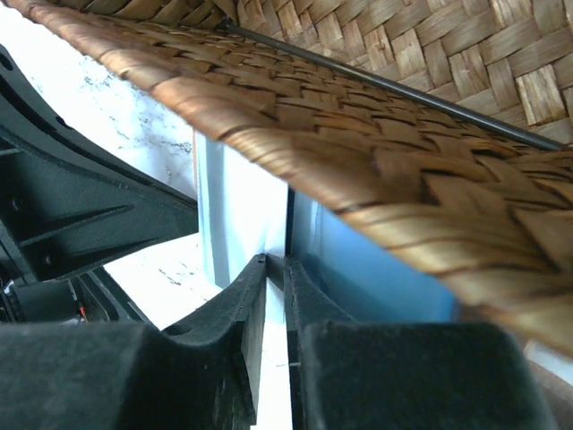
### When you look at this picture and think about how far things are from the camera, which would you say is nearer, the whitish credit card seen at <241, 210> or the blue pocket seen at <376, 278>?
the blue pocket

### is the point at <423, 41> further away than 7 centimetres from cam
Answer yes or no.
yes

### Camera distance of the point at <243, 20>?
about 14.0 centimetres

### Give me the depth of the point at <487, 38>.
about 8.8 centimetres

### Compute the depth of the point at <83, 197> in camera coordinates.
about 16.2 centimetres

